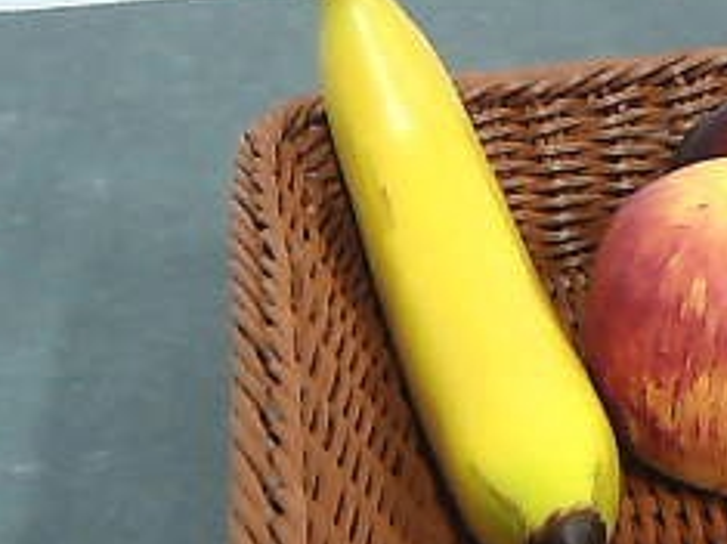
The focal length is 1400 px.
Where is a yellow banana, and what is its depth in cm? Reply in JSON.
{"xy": [515, 421], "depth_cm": 28.2}
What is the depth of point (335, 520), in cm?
26.3
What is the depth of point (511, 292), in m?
0.32
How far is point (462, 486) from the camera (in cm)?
28.8
